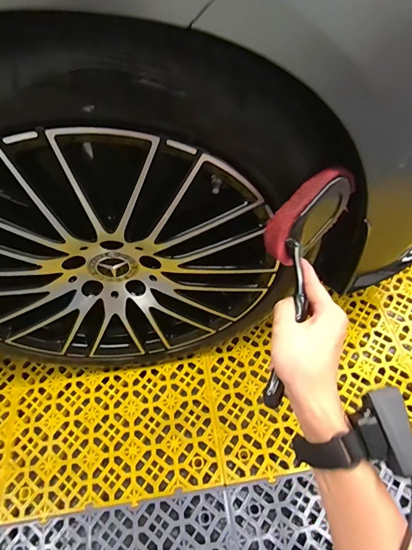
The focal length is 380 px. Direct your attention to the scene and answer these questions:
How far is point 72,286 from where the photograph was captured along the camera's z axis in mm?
562

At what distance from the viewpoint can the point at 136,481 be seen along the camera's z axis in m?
0.671

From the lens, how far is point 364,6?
1.776 ft

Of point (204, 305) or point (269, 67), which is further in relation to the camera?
point (204, 305)

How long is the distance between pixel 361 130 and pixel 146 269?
435 millimetres

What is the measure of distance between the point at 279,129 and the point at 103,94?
0.177 meters

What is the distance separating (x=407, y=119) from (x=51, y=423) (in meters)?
0.841

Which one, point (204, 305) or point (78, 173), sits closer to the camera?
point (78, 173)

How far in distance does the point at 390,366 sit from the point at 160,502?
512 millimetres

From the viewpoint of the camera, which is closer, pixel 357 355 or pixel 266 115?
pixel 266 115

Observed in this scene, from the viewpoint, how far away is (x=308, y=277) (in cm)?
40.1

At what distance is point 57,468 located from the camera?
0.692 meters

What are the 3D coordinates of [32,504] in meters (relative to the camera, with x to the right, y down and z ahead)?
(-0.307, 0.405, 0.664)

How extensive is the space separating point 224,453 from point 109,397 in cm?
25.3

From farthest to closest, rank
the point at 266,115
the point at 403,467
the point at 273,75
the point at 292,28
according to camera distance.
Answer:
the point at 292,28, the point at 266,115, the point at 273,75, the point at 403,467

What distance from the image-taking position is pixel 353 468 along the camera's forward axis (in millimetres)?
312

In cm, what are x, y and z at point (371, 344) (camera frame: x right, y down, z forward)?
(34.8, 14.7, 78.9)

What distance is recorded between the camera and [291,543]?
60.6cm

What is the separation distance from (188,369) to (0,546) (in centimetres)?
43.0

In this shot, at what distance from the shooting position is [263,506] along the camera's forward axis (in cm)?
64.0

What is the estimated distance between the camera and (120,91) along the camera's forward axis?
12.86 inches

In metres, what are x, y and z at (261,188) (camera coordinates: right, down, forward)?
(0.066, -0.102, 0.443)

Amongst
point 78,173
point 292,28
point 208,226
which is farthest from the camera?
point 292,28
